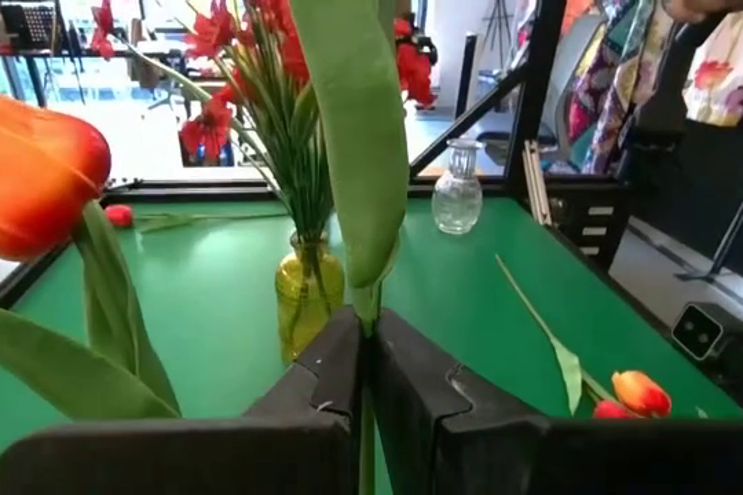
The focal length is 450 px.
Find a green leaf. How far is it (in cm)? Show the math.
Location: (88, 387)
Edges: (26, 383), (58, 334)
Size in pixels = √((58 − 26)² + (383 − 334)²) = 59 px
Physical size ≈ 1.2 cm
Distance from the camera = focal length × physical size / size in pixels = 450 × 1.2 / 59 = 9.2 cm
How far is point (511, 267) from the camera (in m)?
0.60
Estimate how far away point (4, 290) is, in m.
0.51
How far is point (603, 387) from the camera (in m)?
0.41
